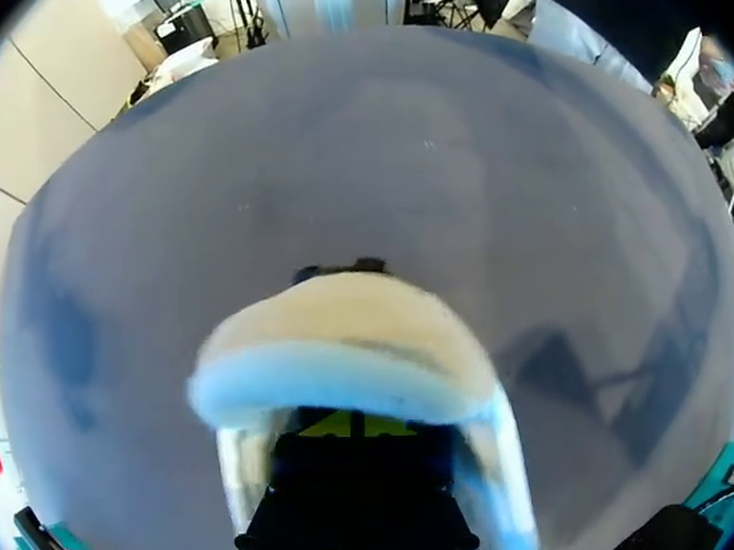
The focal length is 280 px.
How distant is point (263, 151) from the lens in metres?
0.19

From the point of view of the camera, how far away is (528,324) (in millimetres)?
144

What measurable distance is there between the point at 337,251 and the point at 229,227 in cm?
7.7

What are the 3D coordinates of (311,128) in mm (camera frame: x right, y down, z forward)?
(-41, -112, 190)

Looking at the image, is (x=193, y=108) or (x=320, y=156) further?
(x=193, y=108)

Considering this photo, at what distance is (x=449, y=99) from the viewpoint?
0.641ft

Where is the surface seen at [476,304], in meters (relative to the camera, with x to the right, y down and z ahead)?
(0.061, 0.016, 0.149)

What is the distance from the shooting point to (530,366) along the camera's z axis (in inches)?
5.40

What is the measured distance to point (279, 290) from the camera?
0.513 feet

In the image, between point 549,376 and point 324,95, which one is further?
point 324,95

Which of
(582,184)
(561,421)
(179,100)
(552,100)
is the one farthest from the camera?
(179,100)

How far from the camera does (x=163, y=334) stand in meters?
0.15

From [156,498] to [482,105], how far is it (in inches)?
16.39

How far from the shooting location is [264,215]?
0.17 meters

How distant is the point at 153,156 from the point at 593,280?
1.271 ft

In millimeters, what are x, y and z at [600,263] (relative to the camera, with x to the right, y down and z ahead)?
(168, -13, 152)

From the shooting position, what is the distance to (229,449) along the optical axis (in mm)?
56

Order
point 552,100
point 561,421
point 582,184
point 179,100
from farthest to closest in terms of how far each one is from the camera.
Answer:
1. point 179,100
2. point 552,100
3. point 582,184
4. point 561,421

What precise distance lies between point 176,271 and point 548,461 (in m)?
0.28

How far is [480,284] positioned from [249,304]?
134 mm

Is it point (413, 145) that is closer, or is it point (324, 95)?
point (413, 145)

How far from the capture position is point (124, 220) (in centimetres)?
18.3

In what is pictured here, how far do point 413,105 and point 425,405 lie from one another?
218mm
